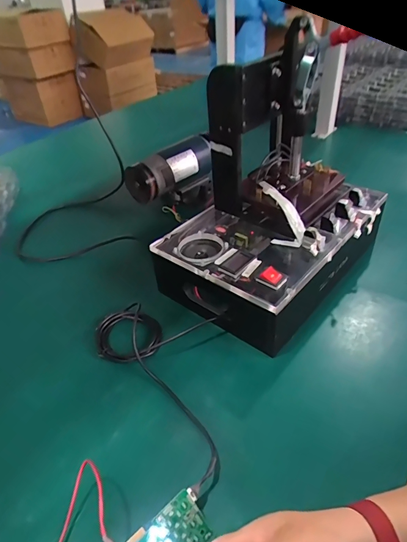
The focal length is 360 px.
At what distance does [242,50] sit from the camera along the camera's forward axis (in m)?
2.034

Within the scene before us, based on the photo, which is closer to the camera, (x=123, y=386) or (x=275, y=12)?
(x=123, y=386)

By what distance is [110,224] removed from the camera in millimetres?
786

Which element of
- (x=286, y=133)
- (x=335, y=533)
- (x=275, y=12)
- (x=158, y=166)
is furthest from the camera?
(x=275, y=12)

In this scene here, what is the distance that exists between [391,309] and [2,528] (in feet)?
1.728

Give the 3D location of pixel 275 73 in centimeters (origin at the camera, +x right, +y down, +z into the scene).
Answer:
(9.0, -24.9, 45.5)

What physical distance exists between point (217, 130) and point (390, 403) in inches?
17.04

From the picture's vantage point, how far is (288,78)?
45.3 cm

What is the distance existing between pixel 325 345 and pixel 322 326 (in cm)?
2.7

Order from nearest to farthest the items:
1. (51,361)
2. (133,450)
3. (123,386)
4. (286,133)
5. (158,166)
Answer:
(133,450) → (123,386) → (51,361) → (286,133) → (158,166)

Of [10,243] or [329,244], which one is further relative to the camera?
[10,243]

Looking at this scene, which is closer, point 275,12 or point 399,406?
point 399,406

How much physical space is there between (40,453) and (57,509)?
0.220ft

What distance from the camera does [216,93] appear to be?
458 mm

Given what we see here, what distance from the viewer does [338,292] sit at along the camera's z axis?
529 mm

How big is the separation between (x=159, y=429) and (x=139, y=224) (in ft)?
1.554

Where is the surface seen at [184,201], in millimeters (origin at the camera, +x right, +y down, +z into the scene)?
(-42, -152, 791)

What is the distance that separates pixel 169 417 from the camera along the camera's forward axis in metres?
0.410

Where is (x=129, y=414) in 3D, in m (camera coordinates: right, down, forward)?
(-0.085, 0.165, 0.415)

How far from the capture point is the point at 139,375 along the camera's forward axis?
45.4cm

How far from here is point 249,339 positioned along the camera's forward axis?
0.481 meters

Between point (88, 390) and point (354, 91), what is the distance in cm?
97.9

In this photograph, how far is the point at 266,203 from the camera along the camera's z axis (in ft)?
1.730
